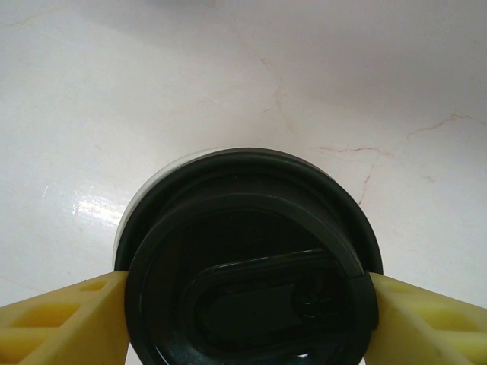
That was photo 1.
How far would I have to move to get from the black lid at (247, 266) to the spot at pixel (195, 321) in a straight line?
Around 2.2 cm.
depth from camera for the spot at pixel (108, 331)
Around 7.6 cm.
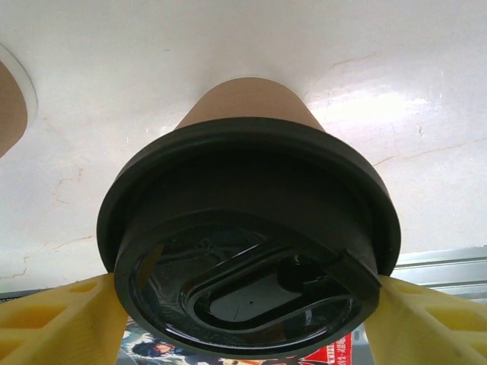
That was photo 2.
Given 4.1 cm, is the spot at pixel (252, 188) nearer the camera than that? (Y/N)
N.
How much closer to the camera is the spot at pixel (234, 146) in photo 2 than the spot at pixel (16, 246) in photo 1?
13.0 cm.
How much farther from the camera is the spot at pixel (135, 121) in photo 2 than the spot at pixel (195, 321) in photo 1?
8.3 cm.
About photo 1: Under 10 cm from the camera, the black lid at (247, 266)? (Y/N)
Y.
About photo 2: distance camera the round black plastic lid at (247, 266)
Around 7.7 cm.
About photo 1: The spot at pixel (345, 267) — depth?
Around 7.8 cm.
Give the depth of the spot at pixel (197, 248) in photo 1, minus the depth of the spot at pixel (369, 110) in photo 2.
-7.4 cm.
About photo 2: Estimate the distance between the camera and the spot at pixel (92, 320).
Around 7.3 cm.
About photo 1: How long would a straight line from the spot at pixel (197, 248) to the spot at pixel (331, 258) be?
Around 3.6 cm.
